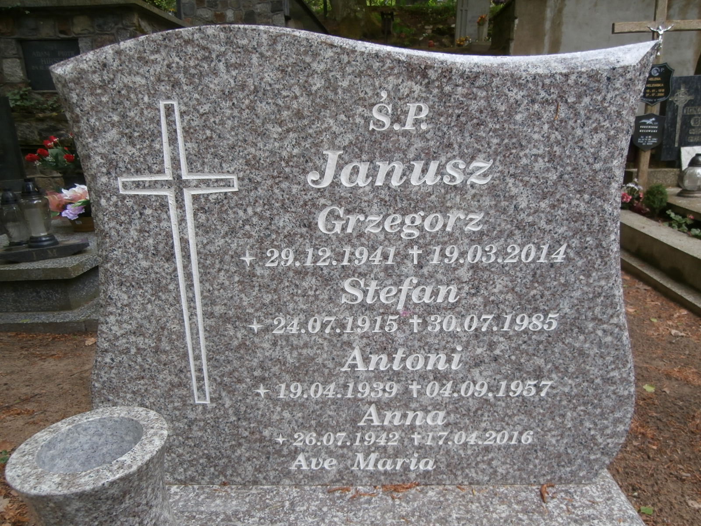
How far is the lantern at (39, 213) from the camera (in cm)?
215.0
